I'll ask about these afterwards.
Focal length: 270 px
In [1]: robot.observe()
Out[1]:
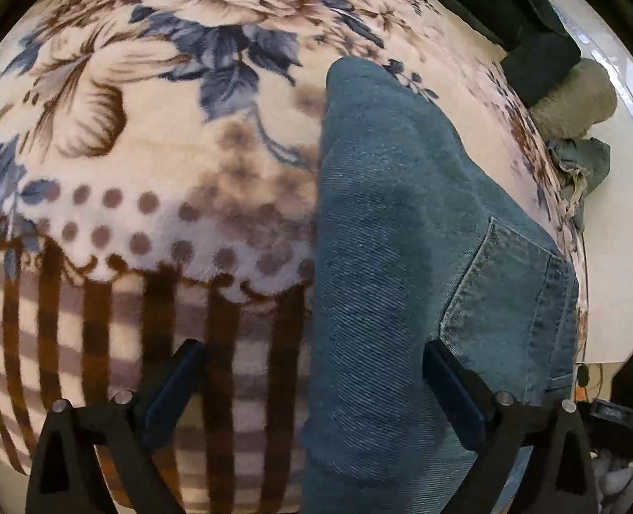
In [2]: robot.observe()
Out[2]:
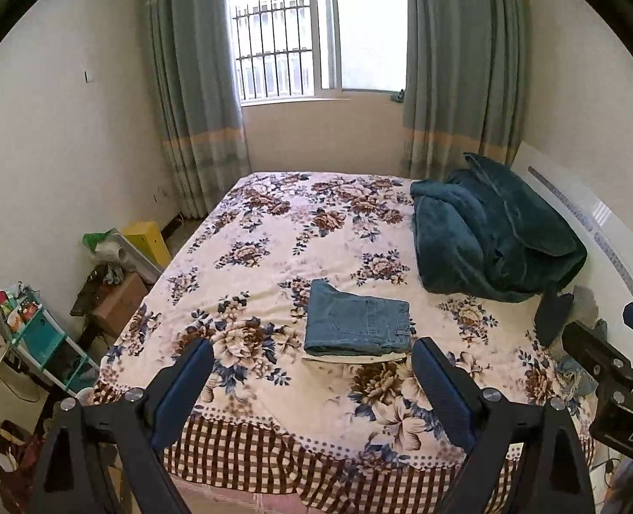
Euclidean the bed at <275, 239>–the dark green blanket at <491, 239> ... 84.6 centimeters.
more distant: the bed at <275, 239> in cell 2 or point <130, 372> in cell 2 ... The bed at <275, 239> in cell 2.
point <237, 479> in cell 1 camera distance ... 10.0 centimeters.
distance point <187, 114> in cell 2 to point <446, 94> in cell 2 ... 171.1 centimeters.
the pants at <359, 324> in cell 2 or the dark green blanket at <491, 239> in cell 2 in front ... The pants.
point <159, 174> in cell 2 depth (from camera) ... 176.5 centimeters.
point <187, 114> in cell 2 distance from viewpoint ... 150.8 centimeters.
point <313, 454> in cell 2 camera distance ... 46.5 centimeters.
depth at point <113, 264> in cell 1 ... 9.4 centimeters.
